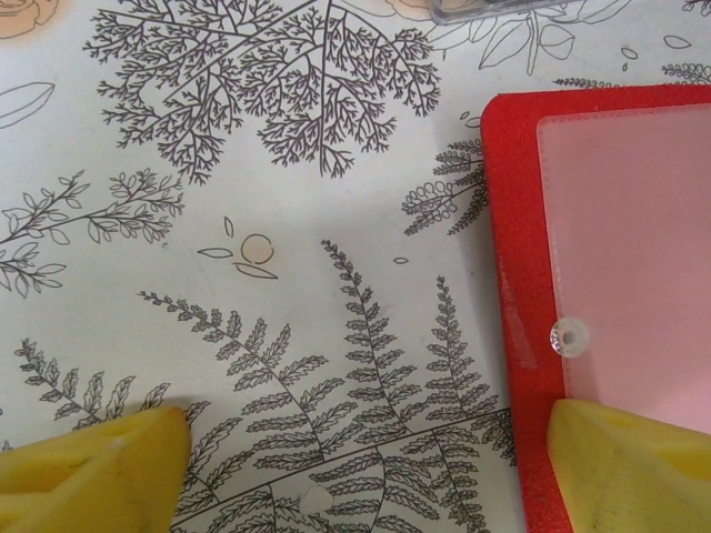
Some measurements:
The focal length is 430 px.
Give me the range from the camera to the spot at pixel (98, 269). Tell me briefly.
0.099 m from the camera.

How far is the spot at pixel (62, 96) from me, looking through this camera? Tell me briefly.
Somewhere near 0.103 m.

In this picture, how far from the camera is the spot at pixel (307, 494)? Tell me briefly.
I'd estimate 0.096 m.

Camera distance of the spot at pixel (206, 153)? Tell me briefly.
Maybe 0.103 m.

